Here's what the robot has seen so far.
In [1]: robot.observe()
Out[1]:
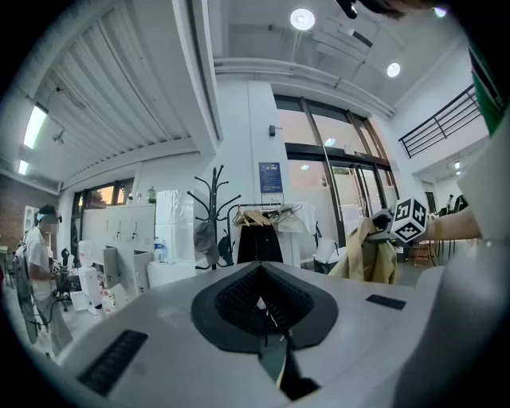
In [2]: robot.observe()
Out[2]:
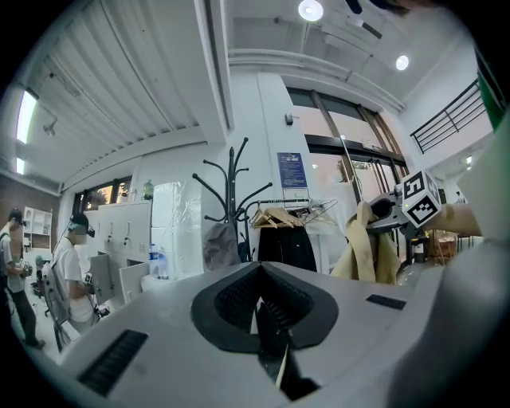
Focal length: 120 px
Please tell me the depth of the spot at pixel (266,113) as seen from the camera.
1.55 m
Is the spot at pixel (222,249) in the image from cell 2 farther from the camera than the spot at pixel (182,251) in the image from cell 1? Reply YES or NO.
NO
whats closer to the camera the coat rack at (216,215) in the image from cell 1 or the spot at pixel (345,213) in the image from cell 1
The coat rack at (216,215) in the image from cell 1
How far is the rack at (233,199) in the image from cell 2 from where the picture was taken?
0.56 m
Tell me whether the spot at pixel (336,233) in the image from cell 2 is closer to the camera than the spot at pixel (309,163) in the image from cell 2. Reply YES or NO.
YES
